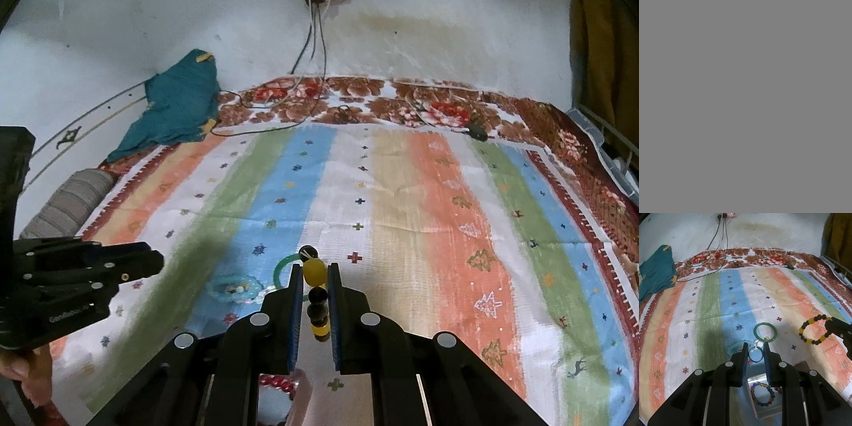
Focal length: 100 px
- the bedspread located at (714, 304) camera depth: 39.6 cm.
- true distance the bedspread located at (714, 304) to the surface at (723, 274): 28.1 cm.
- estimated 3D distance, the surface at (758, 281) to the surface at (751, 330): 31.8 cm.
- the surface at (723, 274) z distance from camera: 56.9 cm.
